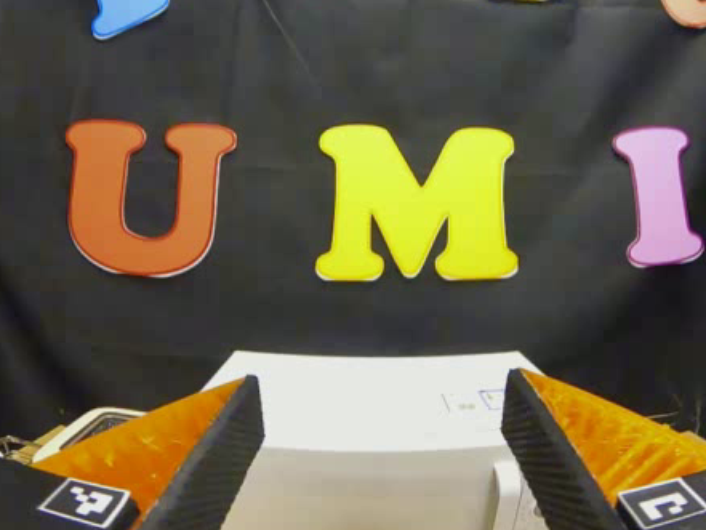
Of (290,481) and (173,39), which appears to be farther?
(173,39)

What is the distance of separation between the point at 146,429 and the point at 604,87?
3.011 ft

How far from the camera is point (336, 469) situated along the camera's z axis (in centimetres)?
40.7

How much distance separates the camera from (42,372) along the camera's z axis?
81.9 cm

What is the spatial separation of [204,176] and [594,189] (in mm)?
656

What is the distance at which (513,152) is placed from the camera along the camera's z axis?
0.806 meters

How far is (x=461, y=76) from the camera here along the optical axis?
0.797 meters

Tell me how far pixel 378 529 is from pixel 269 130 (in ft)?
2.187

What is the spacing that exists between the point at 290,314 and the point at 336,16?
0.579m

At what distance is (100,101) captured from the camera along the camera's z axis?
0.773 metres

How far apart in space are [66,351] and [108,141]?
427mm

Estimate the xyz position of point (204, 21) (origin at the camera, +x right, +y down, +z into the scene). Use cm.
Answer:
(-27.2, -46.6, 77.2)

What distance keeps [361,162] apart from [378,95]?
13.4 centimetres

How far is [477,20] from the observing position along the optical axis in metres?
0.786

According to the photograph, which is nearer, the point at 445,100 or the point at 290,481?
the point at 290,481

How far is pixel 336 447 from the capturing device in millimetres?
411

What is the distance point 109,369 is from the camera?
0.816 meters

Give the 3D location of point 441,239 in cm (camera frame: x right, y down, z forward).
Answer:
(14.2, -4.5, 81.8)

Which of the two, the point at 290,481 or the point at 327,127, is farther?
the point at 327,127

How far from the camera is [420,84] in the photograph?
0.799 meters

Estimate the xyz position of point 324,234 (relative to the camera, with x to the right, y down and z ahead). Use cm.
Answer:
(-4.6, -5.4, 81.8)
